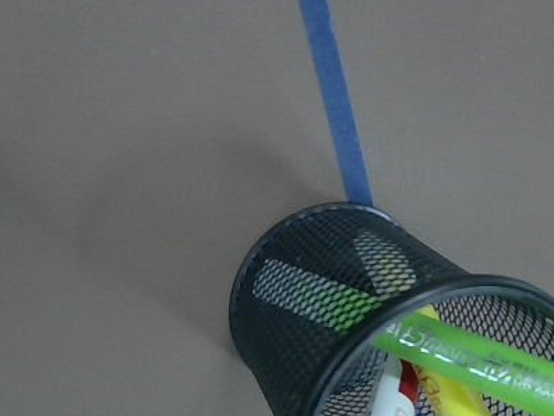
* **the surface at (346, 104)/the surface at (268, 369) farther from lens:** The surface at (346, 104)
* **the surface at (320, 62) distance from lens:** 232 millimetres
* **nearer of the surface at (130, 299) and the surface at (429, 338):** The surface at (429, 338)
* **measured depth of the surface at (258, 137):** 233 millimetres
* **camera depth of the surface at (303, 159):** 239 millimetres
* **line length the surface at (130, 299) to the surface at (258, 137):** 75 millimetres
